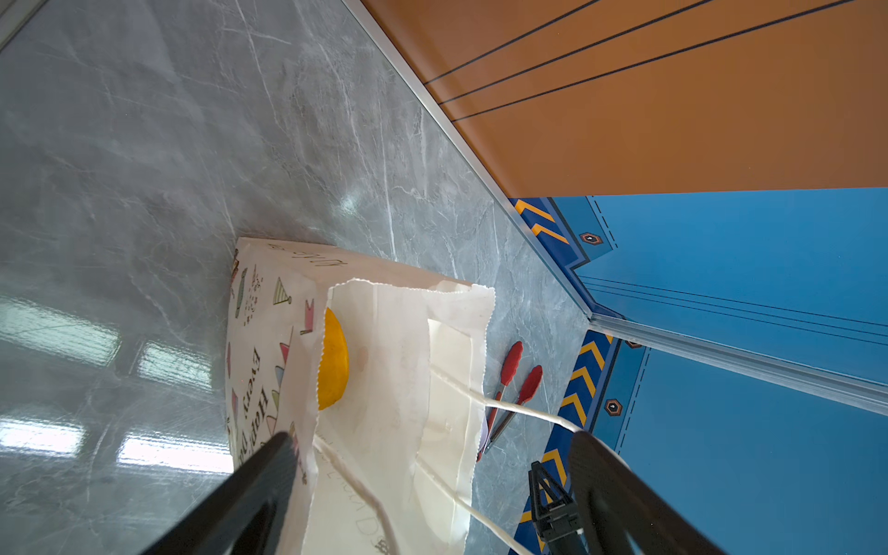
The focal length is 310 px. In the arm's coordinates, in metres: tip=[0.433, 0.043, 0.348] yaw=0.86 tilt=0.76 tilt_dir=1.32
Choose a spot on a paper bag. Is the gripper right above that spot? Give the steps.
Paper bag: pixel (436, 334)
Spot straight below the gripper: (240, 282)
Error right in the picture ~ 0.094 m
Error up in the picture ~ -0.018 m
Picture right, in the arm's axes = (cos(yaw), sin(yaw)) = (cos(0.86), sin(0.86)) = (0.652, 0.758)
Picture up, in the arm's axes = (-sin(yaw), cos(yaw)) = (-0.758, 0.652)
Move = error right * picture right + error up * picture up = 0.094 * (0.652, 0.758) + (-0.018) * (-0.758, 0.652) = (0.075, 0.060) m
Target = tip + move = (0.433, 0.043) + (0.075, 0.060) = (0.508, 0.103) m
Distance to move = sqrt(0.075**2 + 0.060**2) = 0.096 m
Lined up (within 0.02 m)? 0.096 >= 0.02, so no
